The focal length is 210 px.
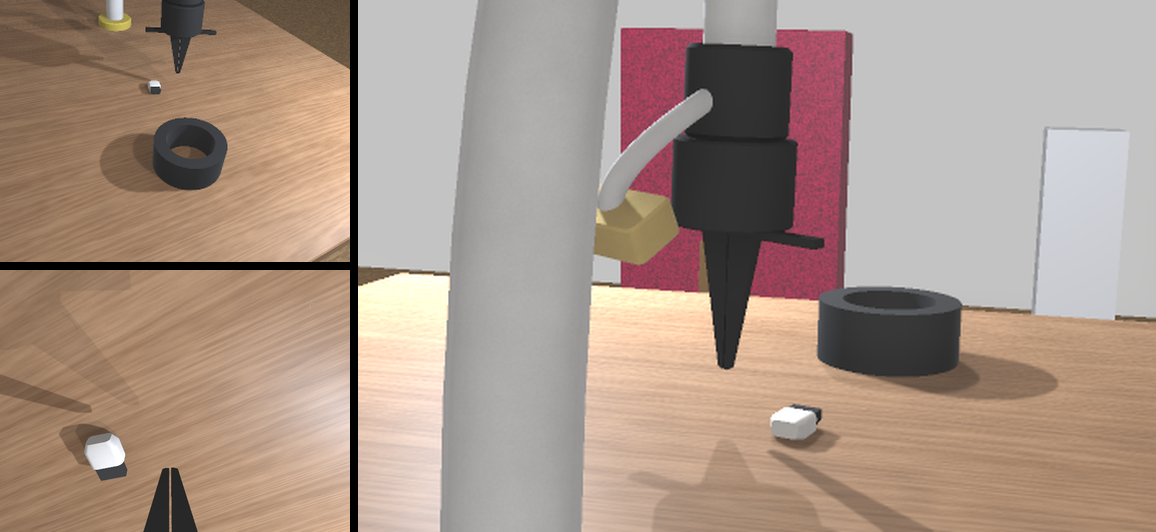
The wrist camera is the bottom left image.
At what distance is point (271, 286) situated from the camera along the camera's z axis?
11.4 centimetres

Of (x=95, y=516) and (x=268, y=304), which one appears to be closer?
(x=268, y=304)

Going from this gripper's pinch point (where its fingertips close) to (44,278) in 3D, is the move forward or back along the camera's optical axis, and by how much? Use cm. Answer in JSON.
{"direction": "back", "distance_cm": 1.9}

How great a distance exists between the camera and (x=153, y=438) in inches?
6.24

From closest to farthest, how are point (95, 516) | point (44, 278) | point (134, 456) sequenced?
1. point (44, 278)
2. point (134, 456)
3. point (95, 516)

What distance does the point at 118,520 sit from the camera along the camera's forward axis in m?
0.203

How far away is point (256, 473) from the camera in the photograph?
18.2 cm

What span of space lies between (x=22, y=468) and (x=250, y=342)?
0.640ft

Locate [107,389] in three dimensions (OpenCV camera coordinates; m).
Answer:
(-0.045, -0.008, 0.137)

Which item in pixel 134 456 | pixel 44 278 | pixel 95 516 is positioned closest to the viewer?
pixel 44 278

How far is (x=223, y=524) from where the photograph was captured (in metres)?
0.216

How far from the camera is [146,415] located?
148mm

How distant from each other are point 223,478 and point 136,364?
0.126 metres

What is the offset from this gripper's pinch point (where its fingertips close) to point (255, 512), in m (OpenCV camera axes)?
(0.084, 0.071, 0.084)

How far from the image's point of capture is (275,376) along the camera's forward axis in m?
0.140

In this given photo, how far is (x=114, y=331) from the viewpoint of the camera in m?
0.120

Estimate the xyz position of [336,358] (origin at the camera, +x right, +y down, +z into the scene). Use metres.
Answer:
(0.106, -0.028, 0.136)

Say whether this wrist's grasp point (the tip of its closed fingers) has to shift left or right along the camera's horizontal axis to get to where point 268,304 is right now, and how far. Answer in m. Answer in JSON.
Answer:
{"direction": "right", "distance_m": 0.057}

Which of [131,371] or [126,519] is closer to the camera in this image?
[131,371]

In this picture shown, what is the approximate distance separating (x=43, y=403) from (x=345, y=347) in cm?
20.2

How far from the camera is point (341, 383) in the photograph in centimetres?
14.5

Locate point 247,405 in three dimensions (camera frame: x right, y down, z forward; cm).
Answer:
(5.2, 0.3, 14.9)

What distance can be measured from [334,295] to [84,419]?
0.175 meters

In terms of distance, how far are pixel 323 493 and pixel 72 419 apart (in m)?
0.238

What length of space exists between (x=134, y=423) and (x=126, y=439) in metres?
0.016

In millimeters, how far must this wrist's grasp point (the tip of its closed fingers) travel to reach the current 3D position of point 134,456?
50
